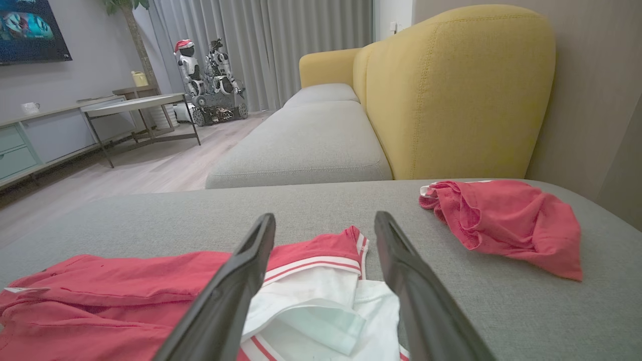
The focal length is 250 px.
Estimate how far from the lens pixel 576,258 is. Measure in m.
about 0.246 m
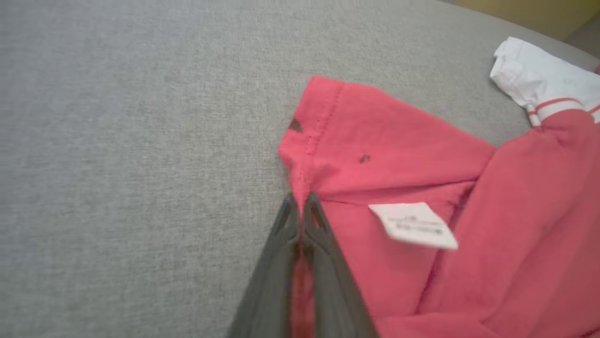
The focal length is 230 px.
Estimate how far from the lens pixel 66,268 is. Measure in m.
about 0.080 m
